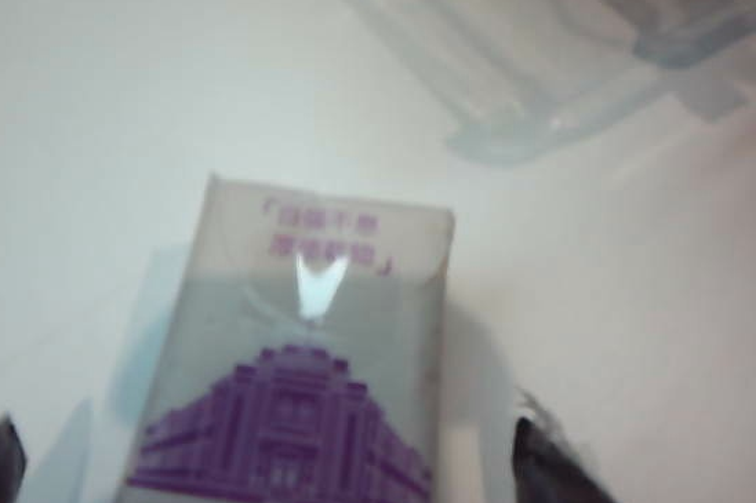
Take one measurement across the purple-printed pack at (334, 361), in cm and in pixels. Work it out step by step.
Actual size ~ 4.8 cm
Endpoints: (163, 349), (438, 369)
Size in pixels = sqrt((438 - 163)**2 + (369 - 349)**2) = 276 px
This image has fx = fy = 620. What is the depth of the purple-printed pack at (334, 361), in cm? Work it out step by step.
Depth = focal length * actual size / size in pixels = 620 * 4.8 / 276 = 10.8 cm
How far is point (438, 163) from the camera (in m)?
0.172
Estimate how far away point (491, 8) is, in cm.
20.6
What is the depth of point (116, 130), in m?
0.170
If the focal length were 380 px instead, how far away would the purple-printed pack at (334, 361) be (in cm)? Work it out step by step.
Depth = focal length * actual size / size in pixels = 380 * 4.8 / 276 = 6.6 cm
